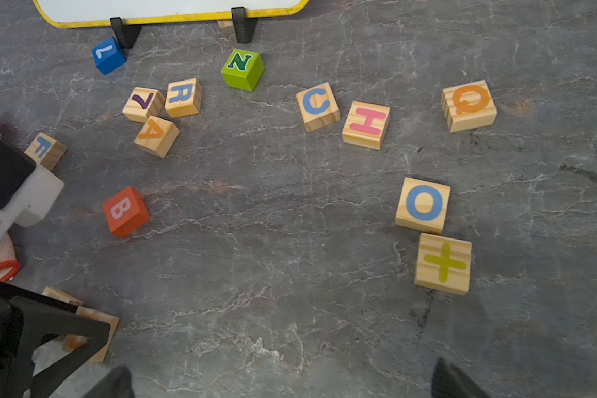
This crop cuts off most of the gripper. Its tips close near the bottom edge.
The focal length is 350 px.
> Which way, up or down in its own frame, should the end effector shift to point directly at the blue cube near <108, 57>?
up
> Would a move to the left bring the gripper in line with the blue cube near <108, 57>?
Yes.
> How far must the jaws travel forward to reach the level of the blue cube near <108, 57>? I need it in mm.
338
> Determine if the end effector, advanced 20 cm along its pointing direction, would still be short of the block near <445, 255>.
No.
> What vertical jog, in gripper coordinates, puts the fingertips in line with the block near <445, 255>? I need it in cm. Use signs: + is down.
4.2
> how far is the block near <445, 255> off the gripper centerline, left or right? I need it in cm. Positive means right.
10.1
